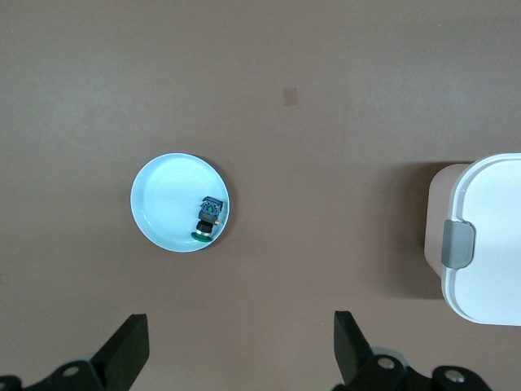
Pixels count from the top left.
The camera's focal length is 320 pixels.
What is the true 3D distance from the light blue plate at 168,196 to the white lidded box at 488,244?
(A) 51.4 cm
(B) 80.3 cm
A
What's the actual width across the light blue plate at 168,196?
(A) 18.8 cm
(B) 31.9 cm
A
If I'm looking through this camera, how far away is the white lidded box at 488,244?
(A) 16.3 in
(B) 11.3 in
A
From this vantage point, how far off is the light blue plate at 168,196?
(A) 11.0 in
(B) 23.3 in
B
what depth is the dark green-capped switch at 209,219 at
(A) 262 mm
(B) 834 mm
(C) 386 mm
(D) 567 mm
D
